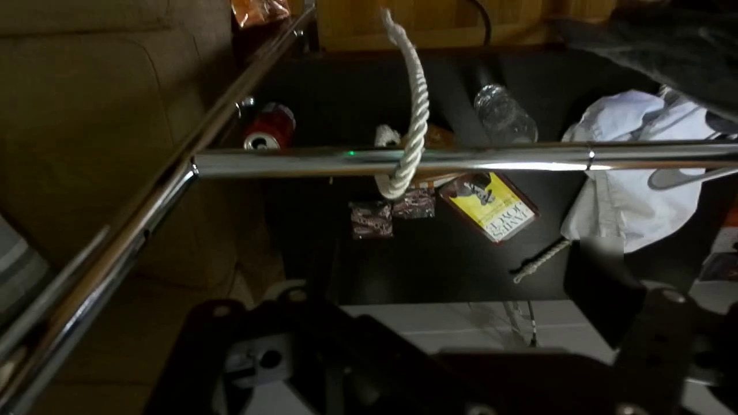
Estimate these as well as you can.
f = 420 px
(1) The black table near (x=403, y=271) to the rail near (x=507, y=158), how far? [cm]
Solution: 62.7 cm
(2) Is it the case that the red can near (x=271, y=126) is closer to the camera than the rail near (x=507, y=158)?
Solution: no
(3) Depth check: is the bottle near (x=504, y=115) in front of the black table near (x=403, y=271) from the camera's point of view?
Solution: yes
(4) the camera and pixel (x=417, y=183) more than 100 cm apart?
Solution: no
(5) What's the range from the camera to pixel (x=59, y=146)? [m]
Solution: 0.750 m
